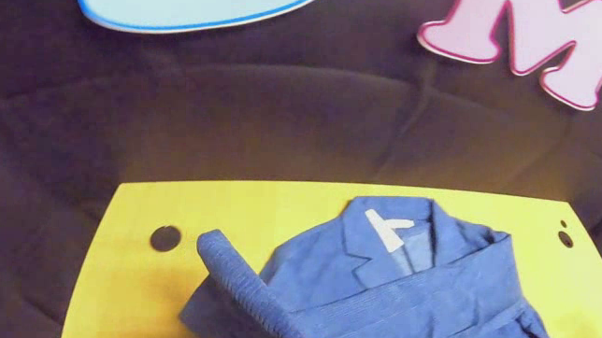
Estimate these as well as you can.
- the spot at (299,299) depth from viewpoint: 35.2 cm.
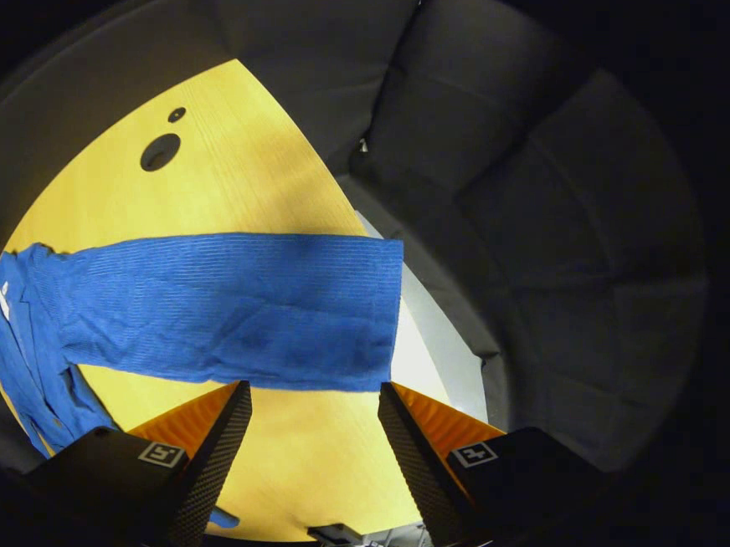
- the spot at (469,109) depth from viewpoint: 39.9 cm.
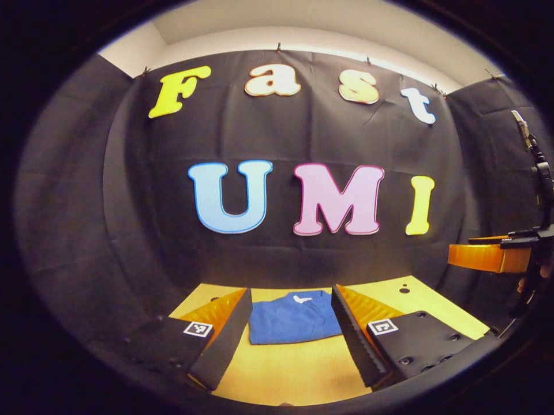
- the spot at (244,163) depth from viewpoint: 66.6 cm.
